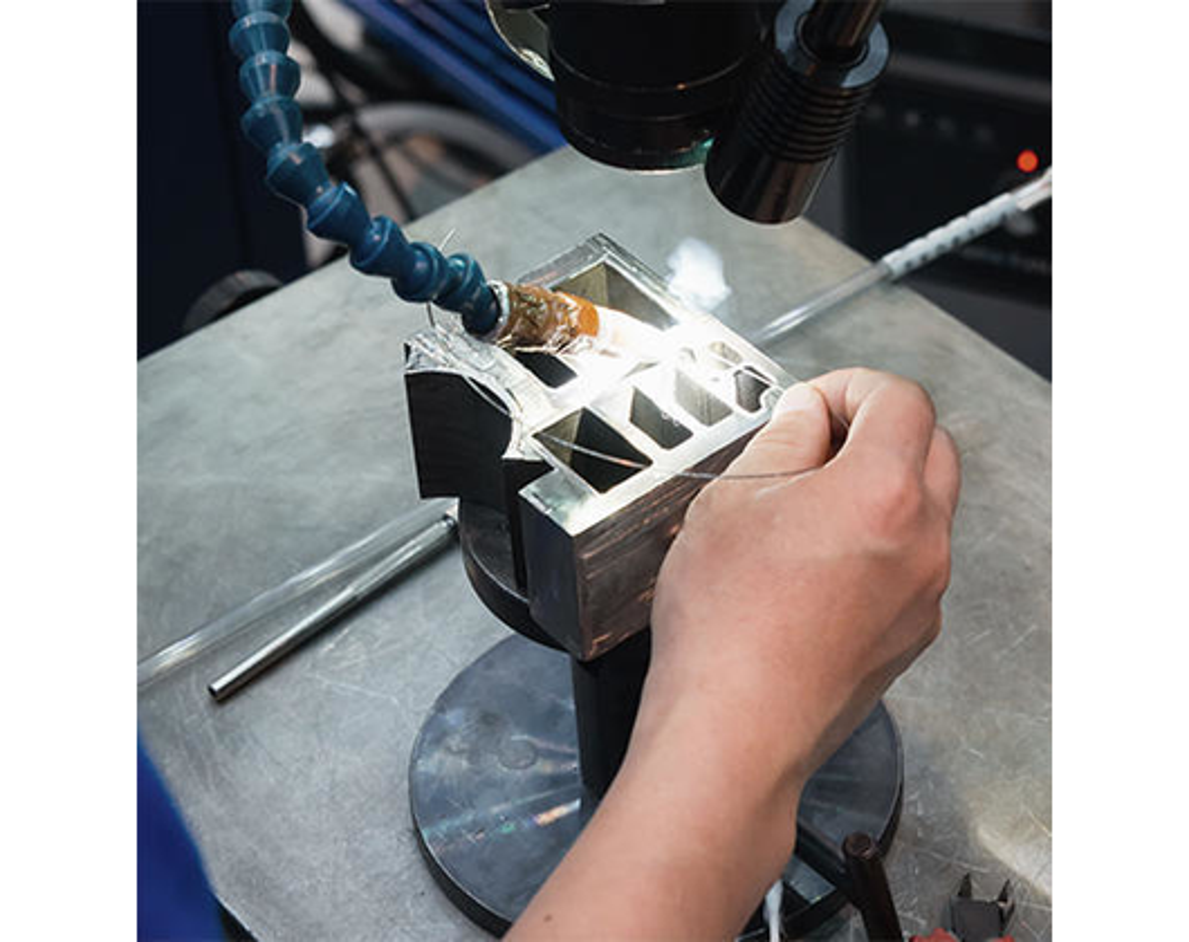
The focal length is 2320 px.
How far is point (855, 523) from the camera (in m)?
0.644
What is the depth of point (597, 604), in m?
0.662
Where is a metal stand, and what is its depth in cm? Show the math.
Pixel: (570, 756)
Endpoints: (427, 725), (889, 837)
Apparent size = √((889 - 427)² + (837 - 725)²) = 475 px
Physical size ≈ 15.6 cm
Distance = focal length × physical size / apparent size = 2320 × 15.6 / 475 = 76.2 cm
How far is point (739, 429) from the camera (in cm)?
67.8
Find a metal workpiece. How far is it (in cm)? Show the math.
Pixel: (591, 442)
Endpoints: (532, 617), (662, 281)
Apparent size = √((662 - 532)² + (617 - 281)²) = 360 px
Physical size ≈ 10.7 cm
Distance = focal length × physical size / apparent size = 2320 × 10.7 / 360 = 69.0 cm
